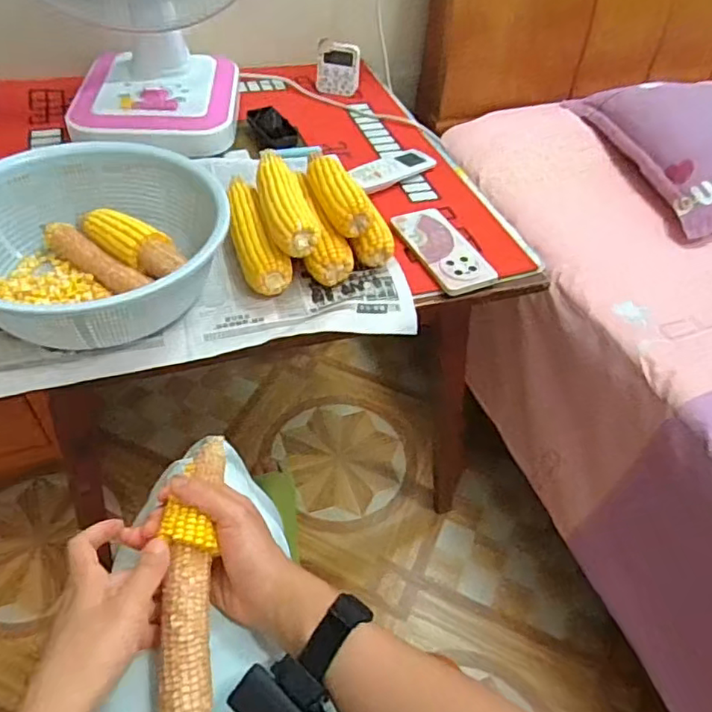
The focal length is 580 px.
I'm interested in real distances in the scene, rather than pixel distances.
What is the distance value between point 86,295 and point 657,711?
1.044 metres

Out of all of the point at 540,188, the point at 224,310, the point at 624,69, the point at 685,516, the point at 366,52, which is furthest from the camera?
the point at 624,69

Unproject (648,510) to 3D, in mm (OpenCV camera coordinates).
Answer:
(407, 216, 811)

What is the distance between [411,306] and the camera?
2.297ft

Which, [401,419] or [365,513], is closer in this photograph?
[365,513]

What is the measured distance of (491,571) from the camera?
1.123 meters

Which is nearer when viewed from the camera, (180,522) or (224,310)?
(180,522)

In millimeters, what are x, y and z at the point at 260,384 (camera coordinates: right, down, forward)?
(-234, 71, 1431)

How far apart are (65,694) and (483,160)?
102.0 centimetres

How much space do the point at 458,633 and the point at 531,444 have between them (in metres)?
0.368

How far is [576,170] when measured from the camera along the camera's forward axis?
42.55 inches

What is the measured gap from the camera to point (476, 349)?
1.096 m

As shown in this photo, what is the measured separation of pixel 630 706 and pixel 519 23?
1258 millimetres

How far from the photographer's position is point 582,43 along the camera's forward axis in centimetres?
122.0

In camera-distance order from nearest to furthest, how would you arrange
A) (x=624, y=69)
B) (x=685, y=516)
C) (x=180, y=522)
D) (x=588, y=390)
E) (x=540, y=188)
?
(x=180, y=522), (x=685, y=516), (x=588, y=390), (x=540, y=188), (x=624, y=69)

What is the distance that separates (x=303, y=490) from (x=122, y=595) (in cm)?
83.6

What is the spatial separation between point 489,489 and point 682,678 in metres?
0.453

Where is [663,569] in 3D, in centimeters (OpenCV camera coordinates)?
(42.7, 29.6, 80.7)

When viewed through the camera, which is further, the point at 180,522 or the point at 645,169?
the point at 645,169

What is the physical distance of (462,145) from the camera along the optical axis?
1126mm

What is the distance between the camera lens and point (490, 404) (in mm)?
1107

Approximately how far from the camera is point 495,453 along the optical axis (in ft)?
3.946

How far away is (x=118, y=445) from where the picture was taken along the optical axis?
3.990 ft
